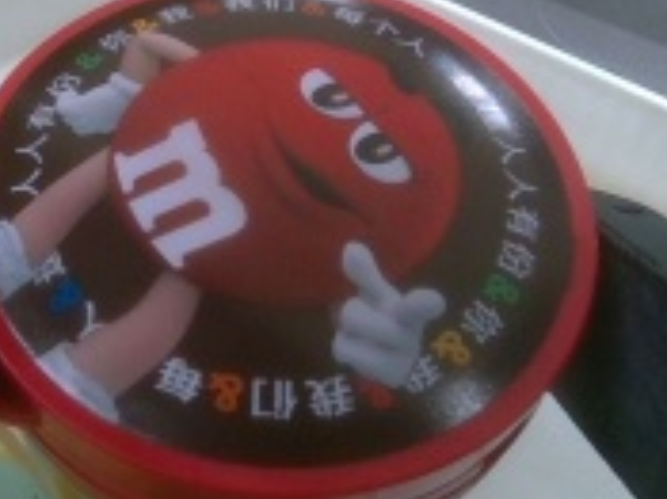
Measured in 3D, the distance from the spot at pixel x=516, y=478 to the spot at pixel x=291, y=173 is 16 cm.
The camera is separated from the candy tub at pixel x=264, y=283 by 8 cm.
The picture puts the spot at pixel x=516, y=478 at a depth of 22 cm.
